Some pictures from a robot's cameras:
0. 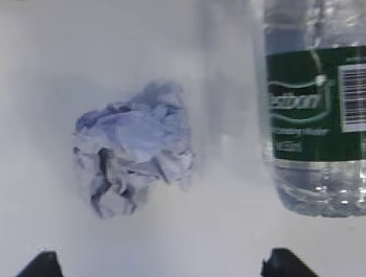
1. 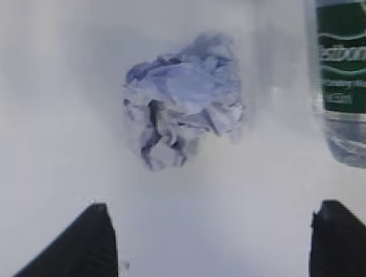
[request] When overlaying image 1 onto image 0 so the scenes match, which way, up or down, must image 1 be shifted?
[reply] Down.
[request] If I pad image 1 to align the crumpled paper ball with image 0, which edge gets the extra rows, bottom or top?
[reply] Top.
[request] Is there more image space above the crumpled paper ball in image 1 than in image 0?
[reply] No.
